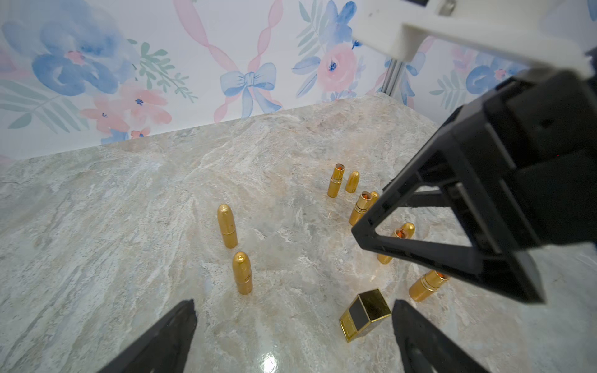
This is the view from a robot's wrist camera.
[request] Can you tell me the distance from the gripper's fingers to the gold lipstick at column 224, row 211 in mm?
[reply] roughly 174 mm
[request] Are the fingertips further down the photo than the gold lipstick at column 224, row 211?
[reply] yes
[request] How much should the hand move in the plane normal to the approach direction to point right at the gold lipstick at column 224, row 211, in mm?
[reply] left by 82 mm and down by 46 mm
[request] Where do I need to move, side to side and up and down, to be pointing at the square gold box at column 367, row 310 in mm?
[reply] right by 64 mm and down by 82 mm
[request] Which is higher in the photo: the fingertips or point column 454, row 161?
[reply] point column 454, row 161
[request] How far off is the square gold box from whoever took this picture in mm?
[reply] roughly 182 mm
